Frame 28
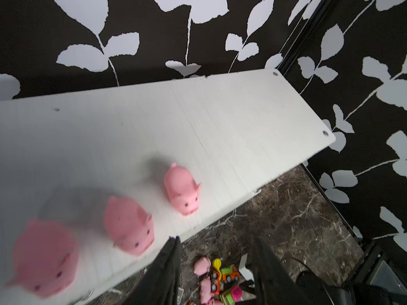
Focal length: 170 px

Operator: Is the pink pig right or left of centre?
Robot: Left
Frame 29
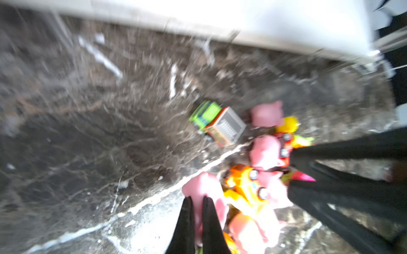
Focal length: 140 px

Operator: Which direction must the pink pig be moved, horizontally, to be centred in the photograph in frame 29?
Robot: Left
